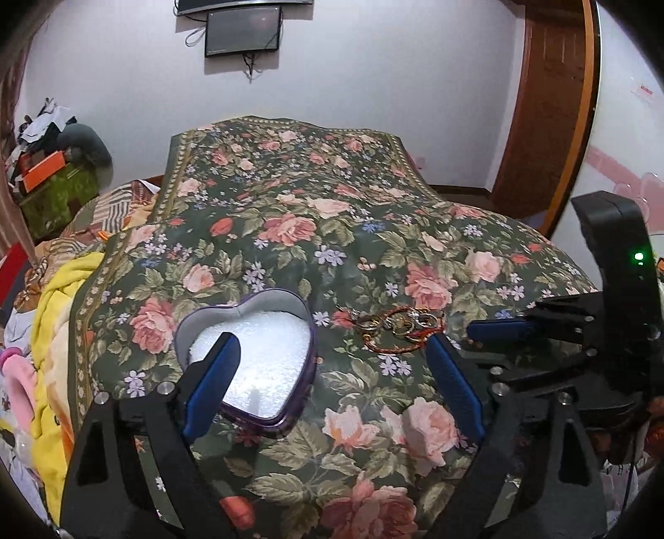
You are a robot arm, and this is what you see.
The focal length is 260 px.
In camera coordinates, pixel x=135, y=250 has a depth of 0.24 metres.
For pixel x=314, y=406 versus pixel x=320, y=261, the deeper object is pixel x=320, y=261.
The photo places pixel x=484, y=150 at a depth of 1.76 metres.
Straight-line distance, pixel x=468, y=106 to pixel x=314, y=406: 2.14 metres.
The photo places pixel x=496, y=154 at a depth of 1.79 metres.
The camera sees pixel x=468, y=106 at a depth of 1.46 metres.
